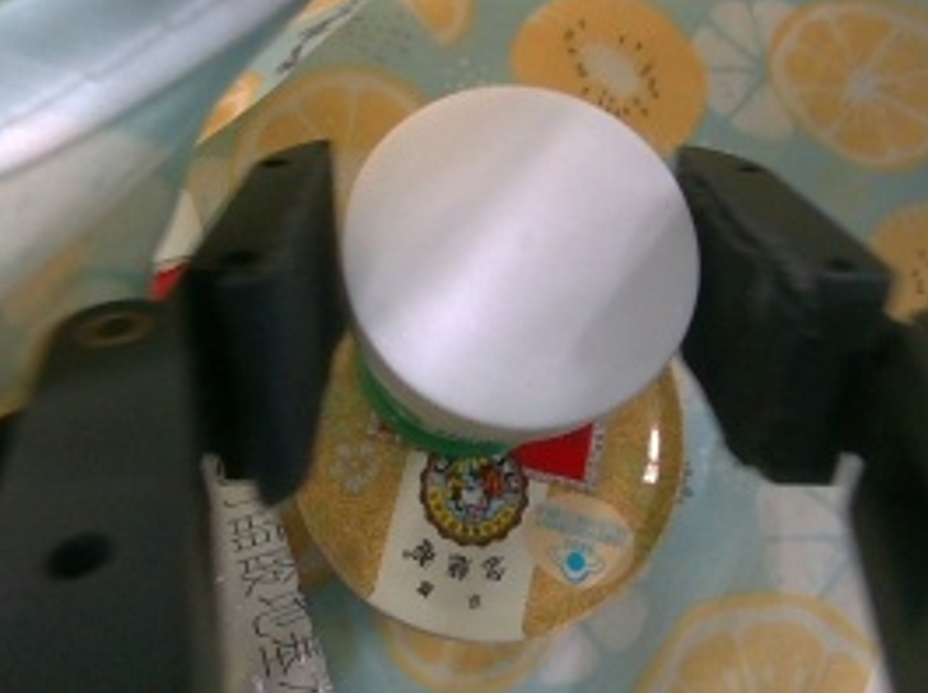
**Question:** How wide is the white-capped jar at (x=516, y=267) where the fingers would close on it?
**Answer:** approximately 3.7 centimetres

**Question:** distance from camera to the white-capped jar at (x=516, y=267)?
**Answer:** approximately 7.7 centimetres

